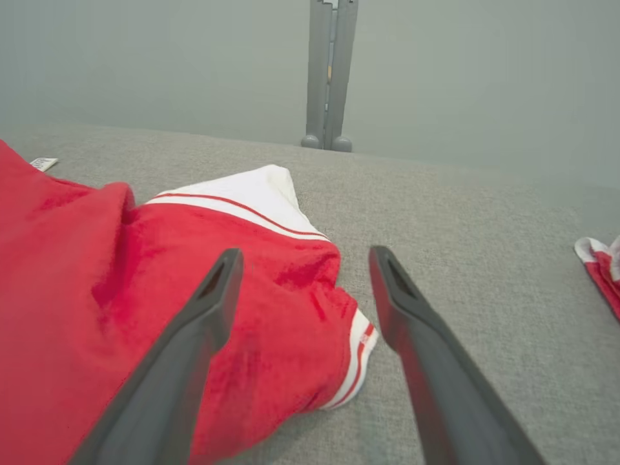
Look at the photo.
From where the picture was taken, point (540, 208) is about 29cm away.
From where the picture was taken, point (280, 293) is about 16cm away.
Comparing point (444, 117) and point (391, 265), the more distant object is point (444, 117).
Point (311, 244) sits 20cm from the camera.
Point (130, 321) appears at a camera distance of 15cm.
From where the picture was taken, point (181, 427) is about 6cm away.
